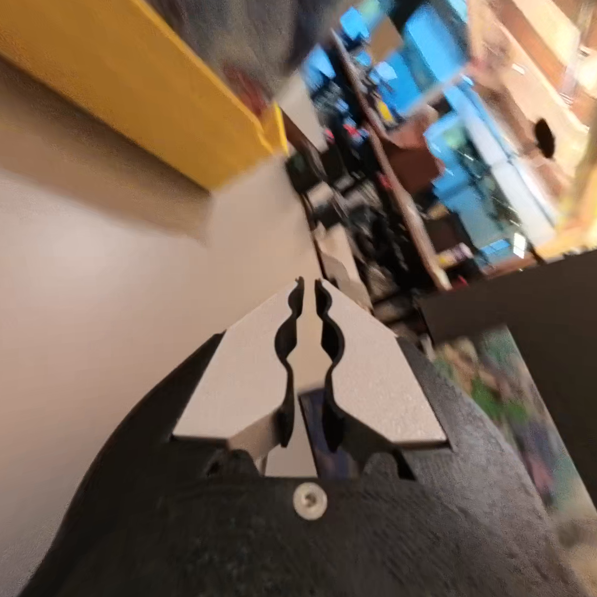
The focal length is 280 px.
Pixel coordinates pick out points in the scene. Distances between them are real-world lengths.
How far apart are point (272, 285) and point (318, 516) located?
31.8 cm

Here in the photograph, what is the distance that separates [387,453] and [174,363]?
19.5cm

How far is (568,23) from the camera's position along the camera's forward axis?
3604mm

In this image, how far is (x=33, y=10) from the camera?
185 millimetres

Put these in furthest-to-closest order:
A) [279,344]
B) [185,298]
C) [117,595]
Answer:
[185,298]
[279,344]
[117,595]

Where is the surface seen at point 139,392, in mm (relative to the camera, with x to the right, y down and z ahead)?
(-105, 62, 190)

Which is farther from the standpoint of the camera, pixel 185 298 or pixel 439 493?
pixel 185 298

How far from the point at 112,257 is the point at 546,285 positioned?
41.0 cm

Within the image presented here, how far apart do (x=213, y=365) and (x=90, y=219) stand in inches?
7.63

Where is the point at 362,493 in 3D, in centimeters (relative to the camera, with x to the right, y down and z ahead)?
(1.2, 3.5, 5.0)

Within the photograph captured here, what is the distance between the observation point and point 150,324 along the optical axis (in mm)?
215

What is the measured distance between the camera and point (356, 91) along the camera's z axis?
2094mm

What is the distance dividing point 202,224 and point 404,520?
0.998 ft

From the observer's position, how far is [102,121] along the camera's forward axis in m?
0.252

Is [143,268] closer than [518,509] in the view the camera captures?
No

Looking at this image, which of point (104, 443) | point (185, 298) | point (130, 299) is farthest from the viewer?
point (185, 298)

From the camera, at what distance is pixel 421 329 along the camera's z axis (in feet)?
11.345

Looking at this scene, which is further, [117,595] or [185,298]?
[185,298]

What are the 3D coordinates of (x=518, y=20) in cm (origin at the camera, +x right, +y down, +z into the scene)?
(366.1, -460.6, 464.8)

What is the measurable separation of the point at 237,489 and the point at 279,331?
0.051 m

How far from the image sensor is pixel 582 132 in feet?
12.817

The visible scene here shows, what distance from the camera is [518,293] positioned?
0.971 feet

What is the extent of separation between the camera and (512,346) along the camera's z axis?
0.253m
